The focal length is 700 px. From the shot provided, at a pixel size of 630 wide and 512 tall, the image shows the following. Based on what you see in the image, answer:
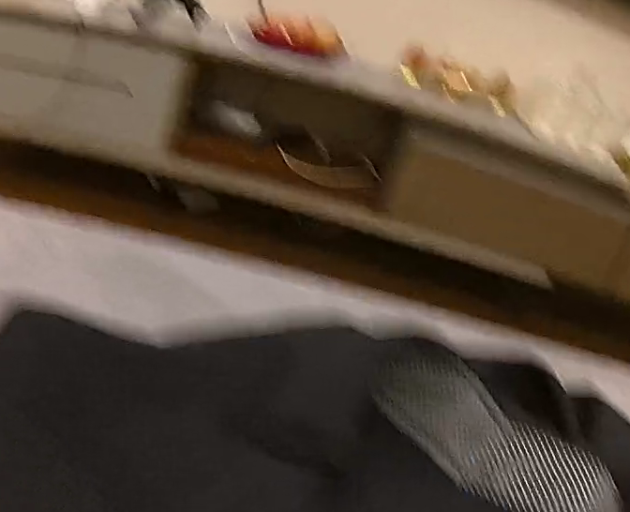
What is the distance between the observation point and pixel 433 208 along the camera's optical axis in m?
1.610

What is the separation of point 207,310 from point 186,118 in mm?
1302

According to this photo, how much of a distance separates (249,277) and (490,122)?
1.266 meters

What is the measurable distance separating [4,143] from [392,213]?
1.130m

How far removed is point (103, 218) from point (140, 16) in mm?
495

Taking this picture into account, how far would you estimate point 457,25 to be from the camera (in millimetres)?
1803

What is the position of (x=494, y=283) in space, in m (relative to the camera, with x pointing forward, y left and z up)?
(1.874, -0.486, -0.068)

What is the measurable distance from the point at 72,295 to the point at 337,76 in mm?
1224

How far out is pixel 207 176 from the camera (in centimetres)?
159.8

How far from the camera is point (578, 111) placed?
1.695 metres

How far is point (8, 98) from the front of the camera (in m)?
1.548

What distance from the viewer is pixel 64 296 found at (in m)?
0.448

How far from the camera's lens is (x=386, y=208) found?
1621 millimetres

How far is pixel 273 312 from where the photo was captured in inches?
19.95

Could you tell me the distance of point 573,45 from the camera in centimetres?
179.9

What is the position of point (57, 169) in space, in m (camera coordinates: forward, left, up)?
(1.812, 0.691, 0.250)

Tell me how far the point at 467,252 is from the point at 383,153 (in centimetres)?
32.2

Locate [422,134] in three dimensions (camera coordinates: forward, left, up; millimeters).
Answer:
(1565, -239, 277)
